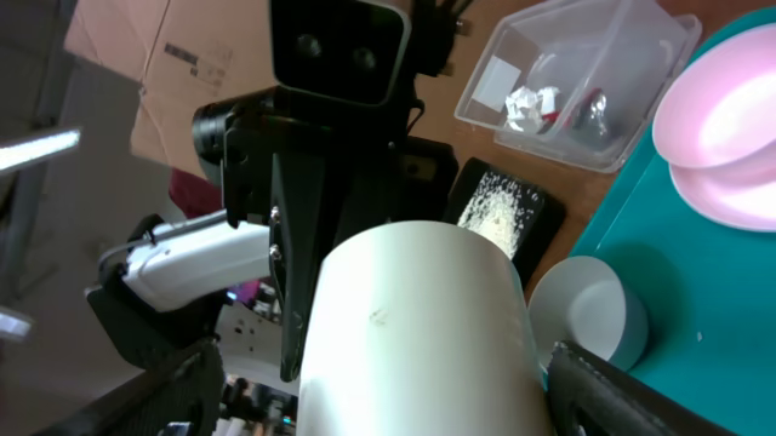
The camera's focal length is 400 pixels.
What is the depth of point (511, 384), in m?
0.09
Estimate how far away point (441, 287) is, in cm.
9.8
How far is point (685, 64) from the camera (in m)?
0.42
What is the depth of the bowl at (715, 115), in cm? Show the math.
True span ~ 10.1 cm
Edges: (714, 49), (714, 166)
Apparent span = 166 - 49 = 117 px
Depth = focal length * true span / apparent span = 400 * 10.1 / 117 = 34.5 cm
